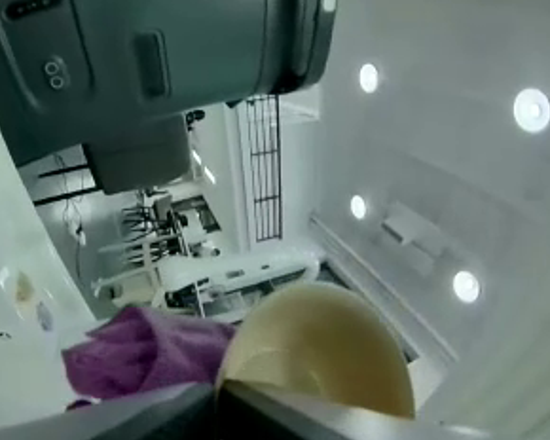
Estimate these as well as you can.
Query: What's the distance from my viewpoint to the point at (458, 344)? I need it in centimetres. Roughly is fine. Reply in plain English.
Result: The point at (458, 344) sits 409 centimetres from the camera.
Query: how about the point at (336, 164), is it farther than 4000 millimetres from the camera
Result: yep
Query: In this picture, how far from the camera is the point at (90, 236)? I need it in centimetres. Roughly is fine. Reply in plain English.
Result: The distance from the camera to the point at (90, 236) is 186 centimetres.
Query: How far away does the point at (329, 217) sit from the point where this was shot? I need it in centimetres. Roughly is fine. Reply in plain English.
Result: The depth of the point at (329, 217) is 659 centimetres.
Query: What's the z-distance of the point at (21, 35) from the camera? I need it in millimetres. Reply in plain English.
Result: Measured from the camera, the point at (21, 35) is 278 millimetres away.
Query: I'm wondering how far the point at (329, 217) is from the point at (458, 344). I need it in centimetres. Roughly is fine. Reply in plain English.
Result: The segment joining the point at (458, 344) and the point at (329, 217) has a length of 362 centimetres.
